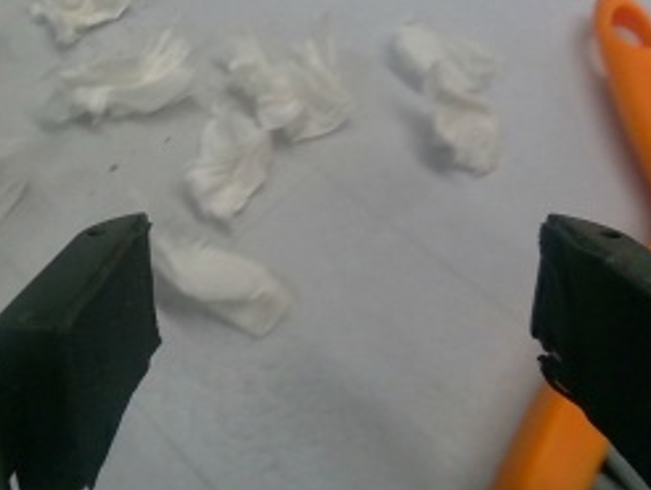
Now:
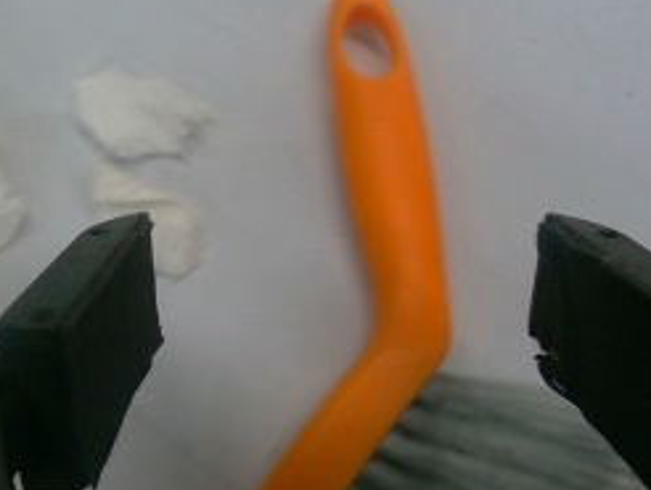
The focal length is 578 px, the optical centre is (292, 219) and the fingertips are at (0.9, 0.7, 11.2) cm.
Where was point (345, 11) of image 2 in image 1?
[611, 9]
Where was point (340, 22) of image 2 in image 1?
[608, 15]
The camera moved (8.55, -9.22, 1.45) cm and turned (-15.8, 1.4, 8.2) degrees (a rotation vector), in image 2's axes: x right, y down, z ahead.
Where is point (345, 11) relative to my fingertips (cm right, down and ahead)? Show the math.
Same point in image 1: (611, 9)
Lens distortion: small
Without the rotation = (611, 9) rotated by (15.8, -1.4, -8.2) degrees = (594, -245)
Disparity in y = -245 − 11 = -256 px
Pixels from centre = -245 − 219 = -464 px
Depth = (focal length × move down − pixels from centre × move ahead) ÷ disparity = (578 × (-9.22) − (-464) × 1.45) ÷ (-256) = (-5329.16 − (-672.8)) ÷ (-256) = -4656.36 ÷ (-256) = 18.2 cm
Right of the camera = (x − centre x) × depth ÷ focal length = (345 − 292) × 18.2 ÷ 578 = 1.7 cm
Down from the camera = (y − centre y) × depth ÷ focal length = (11 − 219) × 18.2 ÷ 578 = -6.5 cm
Offset = (right, down, depth) − fingertips = (1.7, -6.5, 18.2) − (0.9, 0.7, 11.2) = (0.8, -7.2, 7.0) cm
Between the fingers? no
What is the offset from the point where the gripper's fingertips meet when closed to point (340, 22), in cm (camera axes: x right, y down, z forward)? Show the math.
Same point in image 1: (608, 15)
Lens distortion: small
Without the rotation = (608, 15) rotated by (15.8, -1.4, -8.2) degrees = (591, -237)
Disparity in y = -237 − 22 = -259 px
Pixels from centre = -237 − 219 = -456 px
Depth = (focal length × move down − pixels from centre × move ahead) ÷ disparity = (578 × (-9.22) − (-456) × 1.45) ÷ (-259) = (-5329.16 − (-661.2)) ÷ (-259) = -4667.96 ÷ (-259) = 18.0 cm
Right of the camera = (x − centre x) × depth ÷ focal length = (340 − 292) × 18.0 ÷ 578 = 1.5 cm
Down from the camera = (y − centre y) × depth ÷ focal length = (22 − 219) × 18.0 ÷ 578 = -6.1 cm
Offset = (right, down, depth) − fingertips = (1.5, -6.1, 18.0) − (0.9, 0.7, 11.2) = (0.6, -6.8, 6.8) cm
Between the fingers? no
